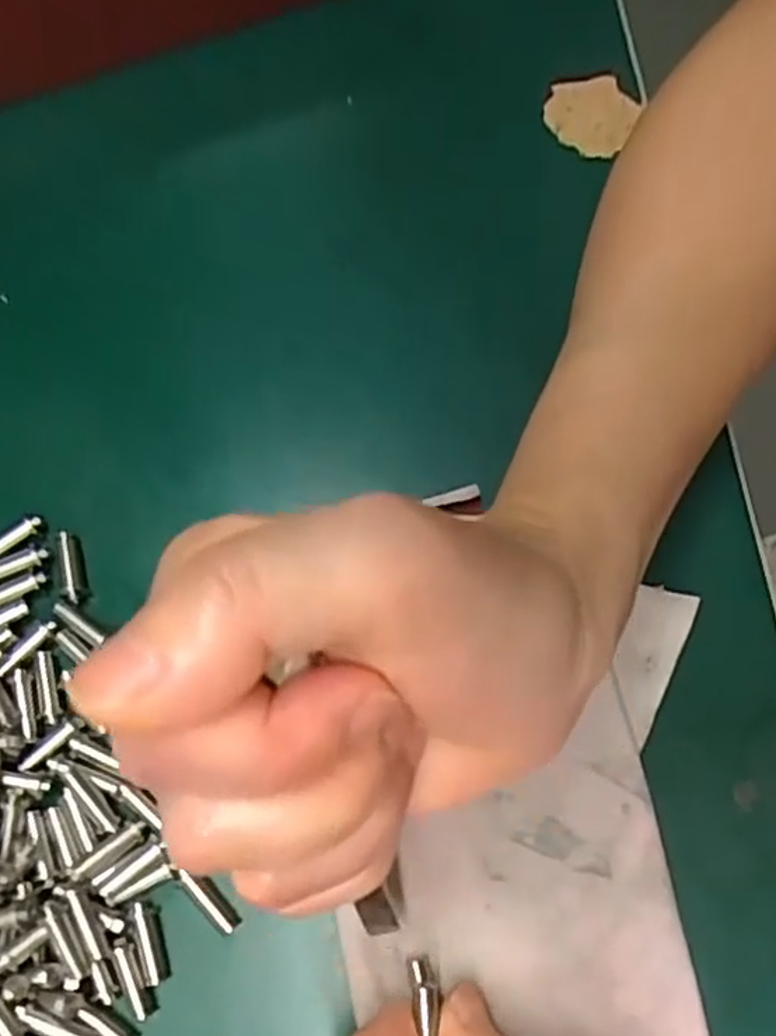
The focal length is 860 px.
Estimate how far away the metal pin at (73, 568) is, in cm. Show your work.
Edges: (67, 531), (76, 605)
Physical span ≈ 2.1 cm
Span in pixels = √((76 − 67)² + (605 − 531)²) = 75 px
Distance = focal length × physical span / span in pixels = 860 × 2.1 / 75 = 24.1 cm
